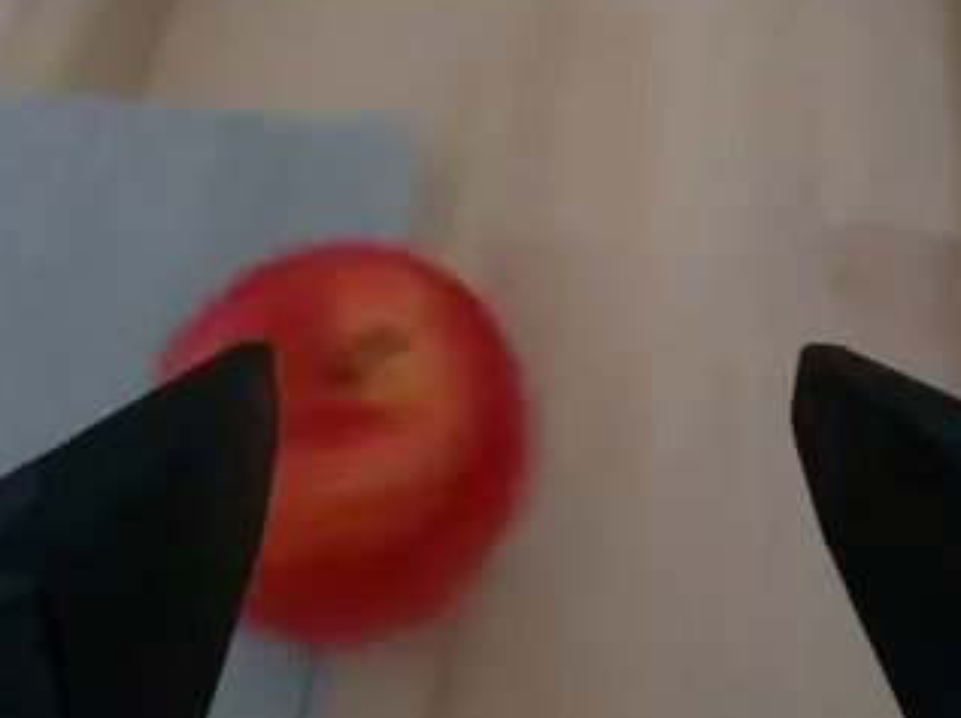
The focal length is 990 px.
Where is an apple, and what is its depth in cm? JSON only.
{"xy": [353, 434], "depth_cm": 18.2}
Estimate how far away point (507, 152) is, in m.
0.293
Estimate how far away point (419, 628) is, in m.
0.229
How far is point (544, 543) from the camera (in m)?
0.239
